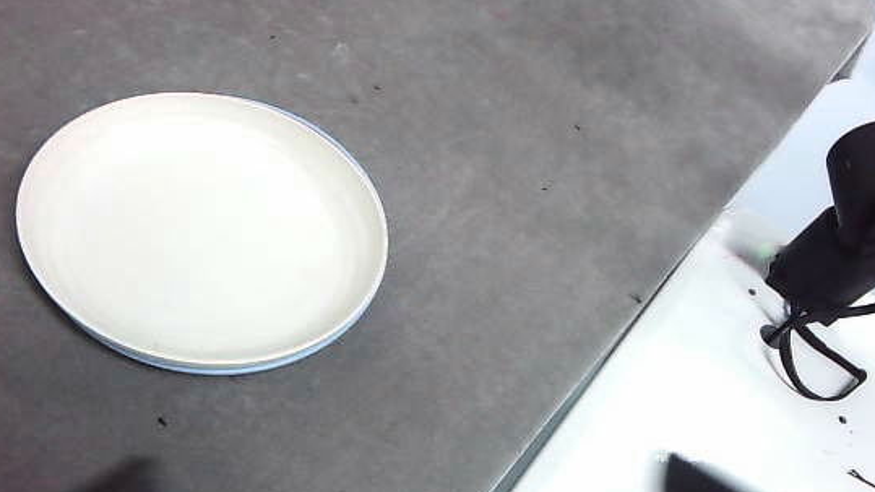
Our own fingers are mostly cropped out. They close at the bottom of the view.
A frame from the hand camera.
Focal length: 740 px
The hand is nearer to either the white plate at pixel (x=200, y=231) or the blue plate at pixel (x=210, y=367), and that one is the blue plate.
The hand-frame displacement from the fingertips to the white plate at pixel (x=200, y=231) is 5.0 inches left, 2.0 inches down and 12.9 inches forward.
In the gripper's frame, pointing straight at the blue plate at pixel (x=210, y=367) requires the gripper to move down.
